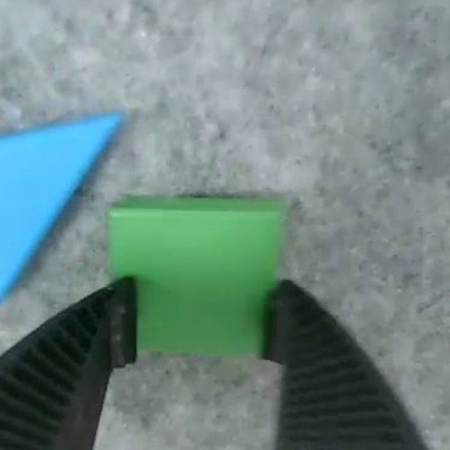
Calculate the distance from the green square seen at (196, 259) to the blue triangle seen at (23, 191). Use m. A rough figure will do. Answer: 0.04
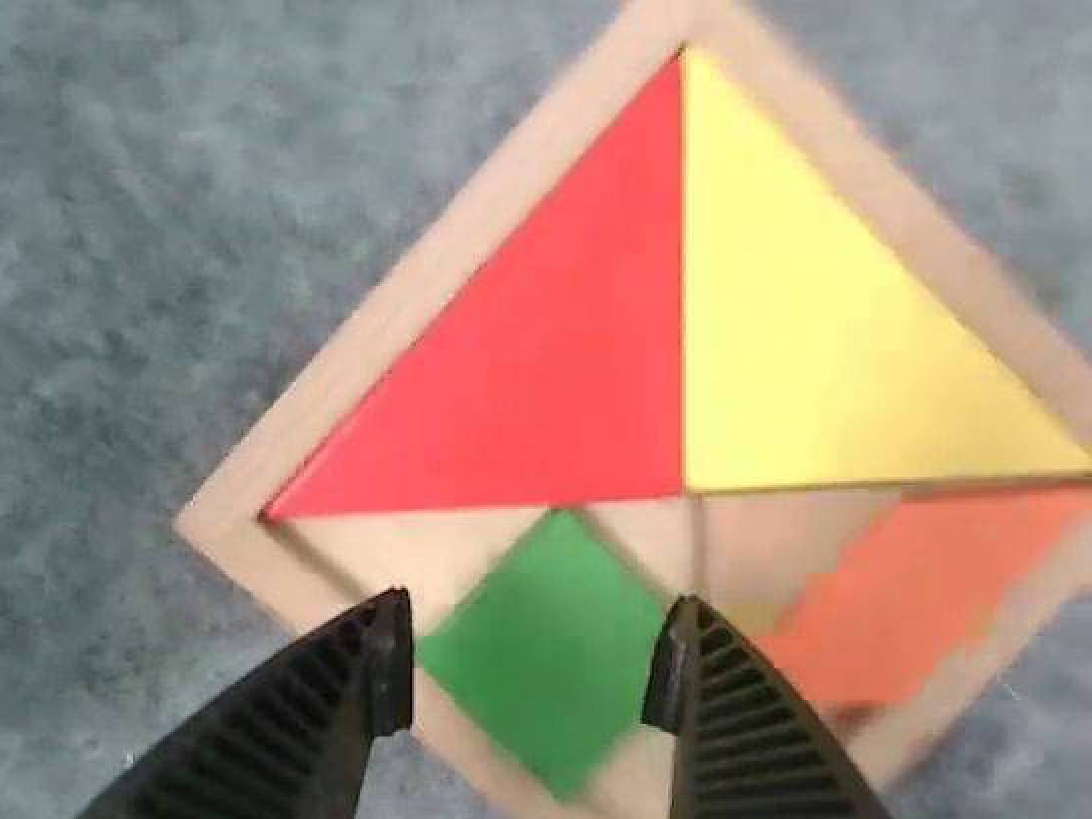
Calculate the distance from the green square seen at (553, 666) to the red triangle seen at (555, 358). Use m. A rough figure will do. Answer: 0.05
